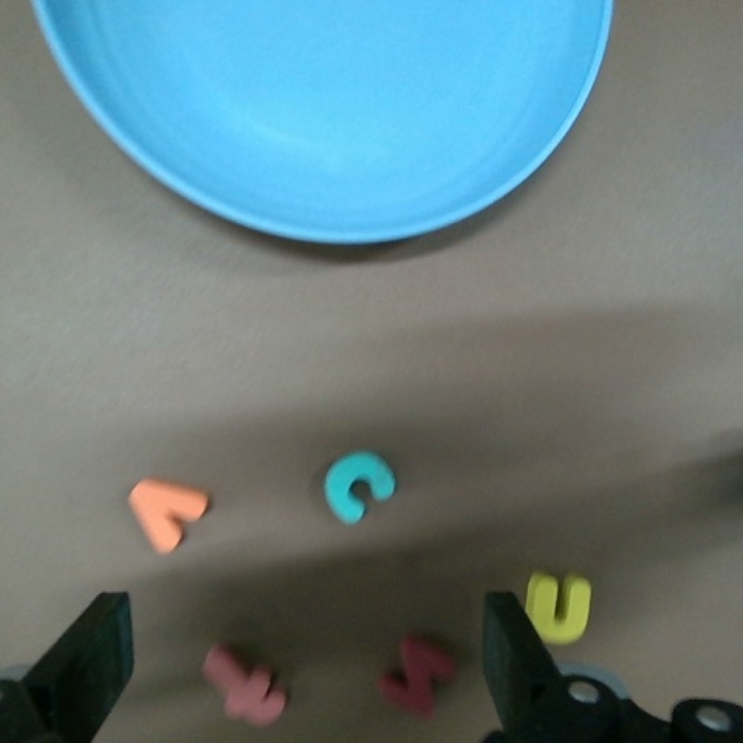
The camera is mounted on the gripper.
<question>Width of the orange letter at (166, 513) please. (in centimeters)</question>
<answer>2.3 cm.</answer>
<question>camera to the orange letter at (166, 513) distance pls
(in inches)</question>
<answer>8.3 in.</answer>
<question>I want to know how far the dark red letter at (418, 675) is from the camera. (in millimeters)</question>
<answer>224 mm.</answer>
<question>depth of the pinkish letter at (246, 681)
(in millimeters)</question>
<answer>215 mm.</answer>
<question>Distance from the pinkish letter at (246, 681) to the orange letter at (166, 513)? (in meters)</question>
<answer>0.068 m.</answer>
